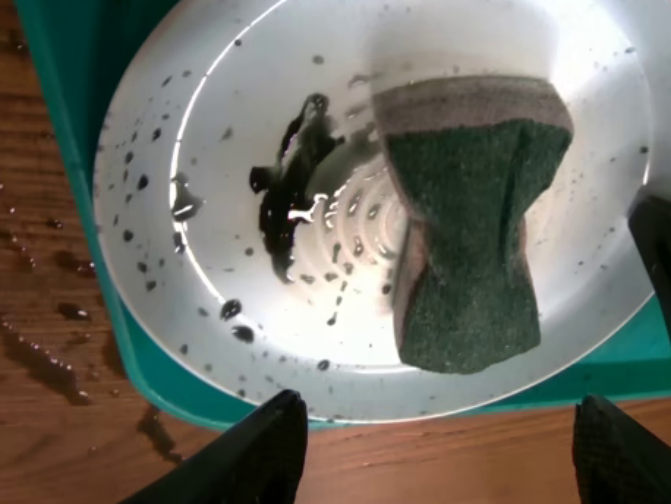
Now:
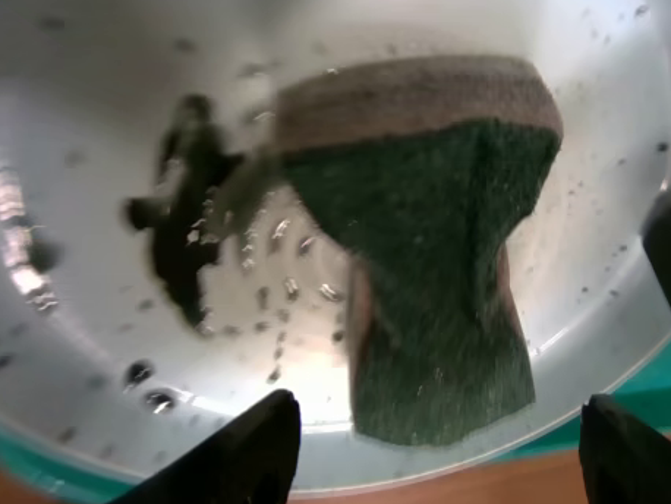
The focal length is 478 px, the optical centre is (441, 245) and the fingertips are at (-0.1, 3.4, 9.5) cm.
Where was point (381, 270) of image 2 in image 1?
[446, 221]
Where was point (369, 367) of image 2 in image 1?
[419, 304]
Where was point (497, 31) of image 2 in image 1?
[528, 60]
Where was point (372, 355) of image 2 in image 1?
[423, 294]
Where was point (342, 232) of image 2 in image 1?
[422, 192]
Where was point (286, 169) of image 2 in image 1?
[389, 145]
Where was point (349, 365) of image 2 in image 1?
[396, 310]
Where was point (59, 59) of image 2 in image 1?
[236, 65]
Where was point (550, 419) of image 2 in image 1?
[547, 372]
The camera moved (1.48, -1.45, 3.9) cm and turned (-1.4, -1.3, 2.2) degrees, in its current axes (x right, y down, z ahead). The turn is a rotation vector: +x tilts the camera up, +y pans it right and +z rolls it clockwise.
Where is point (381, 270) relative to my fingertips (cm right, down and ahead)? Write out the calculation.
In image 1: (446, 221)
Lens distortion: small
Without the rotation = (446, 221) rotated by (1.4, 1.3, -2.2) degrees = (456, 209)
Disparity in x = 456 − 381 = 75 px
Pixels from centre = 456 − 441 = 15 px
Depth = (focal length × move right − pixels from centre × move ahead) ÷ disparity = (478 × 1.48 − 15 × 3.9) ÷ 75 = (707.44 − 58.5) ÷ 75 = 648.94 ÷ 75 = 8.7 cm
Right of the camera = (x − centre x) × depth ÷ focal length = (381 − 441) × 8.7 ÷ 478 = -1.1 cm
Down from the camera = (y − centre y) × depth ÷ focal length = (270 − 245) × 8.7 ÷ 478 = 0.5 cm
From the fingertips = (right, down, depth) − fingertips = (-1.1, 0.5, 8.7) − (-0.1, 3.4, 9.5) = (-1.0, -2.9, -0.8) cm
Would the fingertips close on that exact spot? no
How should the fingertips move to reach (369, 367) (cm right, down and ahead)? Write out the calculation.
In image 1: (419, 304)
Lens distortion: small
Without the rotation = (419, 304) rotated by (1.4, 1.3, -2.2) degrees = (432, 293)
Disparity in y = 293 − 367 = -74 px
Pixels from centre = 293 − 245 = 48 px
Depth = (focal length × move down − pixels from centre × move ahead) ÷ disparity = (478 × (-1.45) − 48 × 3.9) ÷ (-74) = (-693.1 − 187.2) ÷ (-74) = -880.3 ÷ (-74) = 11.9 cm
Right of the camera = (x − centre x) × depth ÷ focal length = (369 − 441) × 11.9 ÷ 478 = -1.8 cm
Down from the camera = (y − centre y) × depth ÷ focal length = (367 − 245) × 11.9 ÷ 478 = 3.0 cm
From the fingertips = (right, down, depth) − fingertips = (-1.8, 3.0, 11.9) − (-0.1, 3.4, 9.5) = (-1.7, -0.4, 2.4) cm
Would the fingertips close on that exact spot? no
